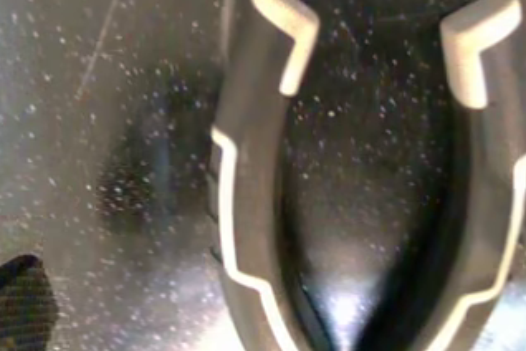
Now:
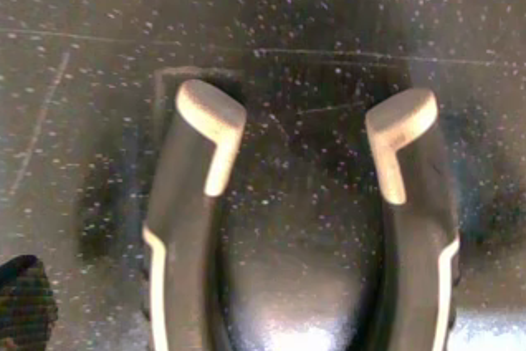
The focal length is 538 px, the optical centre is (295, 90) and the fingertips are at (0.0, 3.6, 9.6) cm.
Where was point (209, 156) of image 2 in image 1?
[286, 52]
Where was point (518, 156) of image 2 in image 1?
out of view
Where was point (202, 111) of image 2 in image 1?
[280, 6]
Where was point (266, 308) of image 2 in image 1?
[327, 224]
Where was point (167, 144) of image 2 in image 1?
[242, 42]
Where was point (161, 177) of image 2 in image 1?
[233, 77]
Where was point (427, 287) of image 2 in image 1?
[500, 197]
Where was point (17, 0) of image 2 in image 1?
out of view
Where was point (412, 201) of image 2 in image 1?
[492, 104]
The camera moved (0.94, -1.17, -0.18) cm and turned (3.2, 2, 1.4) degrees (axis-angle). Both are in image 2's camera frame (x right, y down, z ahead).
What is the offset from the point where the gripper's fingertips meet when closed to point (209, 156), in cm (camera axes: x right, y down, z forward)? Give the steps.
Same point in image 1: (286, 52)
Lens distortion: small
Without the rotation = (286, 52) rotated by (-3.2, -2, -1.4) degrees = (267, 83)
Shift in y = 83 - 156 = -73 px
Pixels from centre = 83 - 90 = -7 px
Depth = (focal length * move down - pixels from centre * move ahead) / shift = (538 * (-1.17) - (-7) * (-0.18)) / (-73) = (-629.46 - 1.26) / (-73) = -630.72 / (-73) = 8.6 cm
Right of the camera = (x - centre x) * depth / focal length = (209 - 295) * 8.6 / 538 = -1.4 cm
Down from the camera = (y - centre y) * depth / focal length = (156 - 90) * 8.6 / 538 = 1.1 cm
Offset = (right, down, depth) - fingertips = (-1.4, 1.1, 8.6) - (0.0, 3.6, 9.6) = (-1.4, -2.5, -1.0) cm
Would the fingertips close on that exact spot? no
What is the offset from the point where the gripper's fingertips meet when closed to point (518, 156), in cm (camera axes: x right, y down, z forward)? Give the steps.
Same point in image 1: out of view, so can't triangulate
Depth by eye ~ 10.5 cm
Right of the camera = (x - centre x) * depth / focal length = (518 - 295) * 10.5 / 538 = 4.4 cm
Down from the camera = (y - centre y) * depth / focal length = (156 - 90) * 10.5 / 538 = 1.3 cm
Offset = (right, down, depth) - fingertips = (4.4, 1.3, 10.5) - (0.0, 3.6, 9.6) = (4.4, -2.3, 0.9) cm
Would the fingertips close on that exact spot? no
